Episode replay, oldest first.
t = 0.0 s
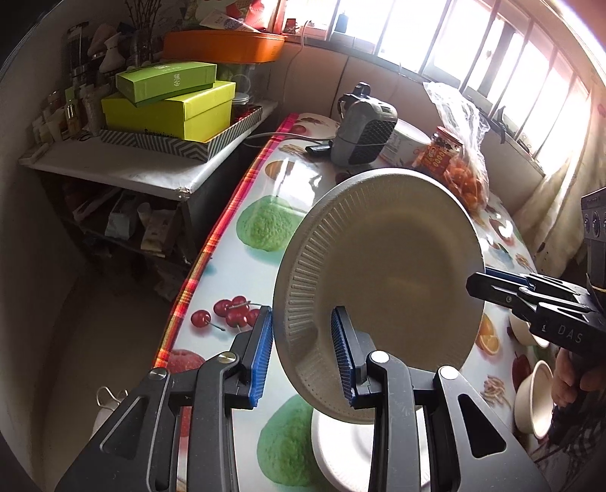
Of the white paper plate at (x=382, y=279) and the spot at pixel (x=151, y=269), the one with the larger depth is the spot at pixel (x=151, y=269).
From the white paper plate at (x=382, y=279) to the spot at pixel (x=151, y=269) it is 909 millimetres.
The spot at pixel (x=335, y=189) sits 122 millimetres from the camera.
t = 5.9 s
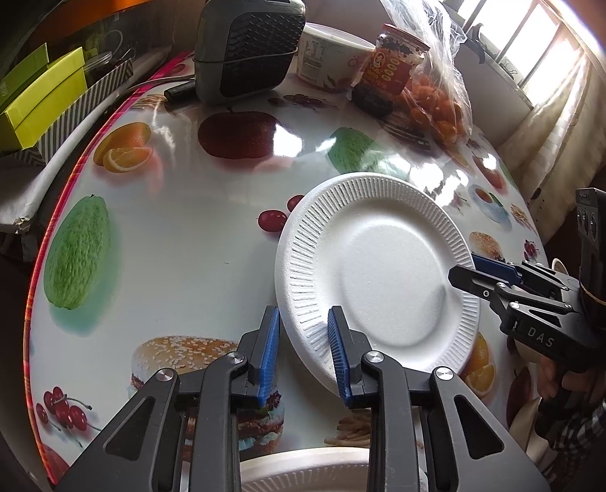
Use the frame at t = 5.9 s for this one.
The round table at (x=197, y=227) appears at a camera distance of 143 millimetres.
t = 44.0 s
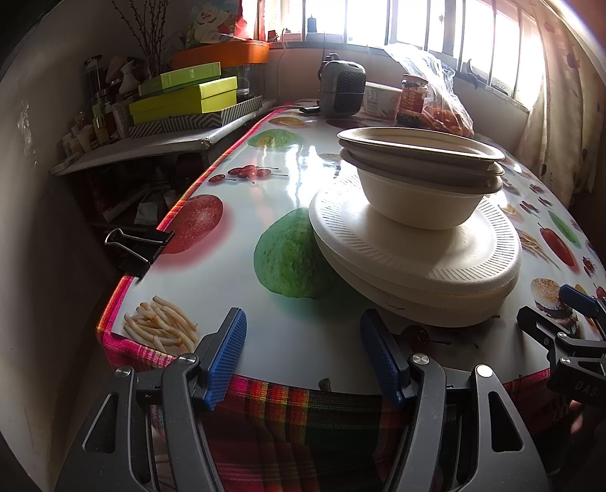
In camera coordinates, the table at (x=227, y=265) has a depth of 153 millimetres.
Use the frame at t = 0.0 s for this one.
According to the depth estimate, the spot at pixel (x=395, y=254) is 143 millimetres from the camera.
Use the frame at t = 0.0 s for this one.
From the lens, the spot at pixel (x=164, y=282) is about 746 millimetres away.
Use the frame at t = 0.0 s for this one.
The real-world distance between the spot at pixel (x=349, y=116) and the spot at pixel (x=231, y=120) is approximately 257 millimetres.
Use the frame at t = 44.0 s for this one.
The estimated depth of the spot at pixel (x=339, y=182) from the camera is 201 millimetres.
